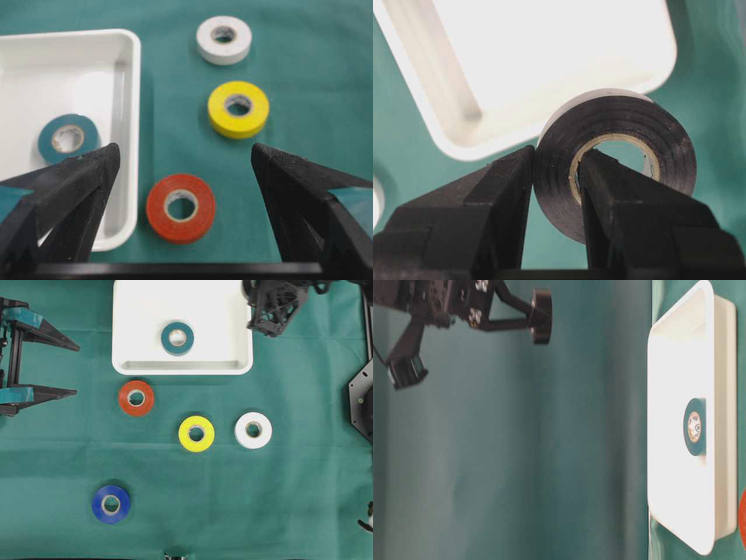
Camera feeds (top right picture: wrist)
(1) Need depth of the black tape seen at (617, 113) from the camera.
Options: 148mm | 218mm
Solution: 148mm
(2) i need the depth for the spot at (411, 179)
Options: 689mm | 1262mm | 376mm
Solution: 376mm
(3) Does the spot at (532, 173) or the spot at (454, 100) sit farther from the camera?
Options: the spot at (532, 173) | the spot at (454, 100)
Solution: the spot at (454, 100)
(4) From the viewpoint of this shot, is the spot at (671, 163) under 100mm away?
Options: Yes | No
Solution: No
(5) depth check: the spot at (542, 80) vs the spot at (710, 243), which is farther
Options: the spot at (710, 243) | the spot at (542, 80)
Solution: the spot at (542, 80)
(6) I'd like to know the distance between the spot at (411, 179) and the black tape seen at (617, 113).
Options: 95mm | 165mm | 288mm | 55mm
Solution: 288mm
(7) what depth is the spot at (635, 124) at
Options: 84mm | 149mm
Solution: 149mm
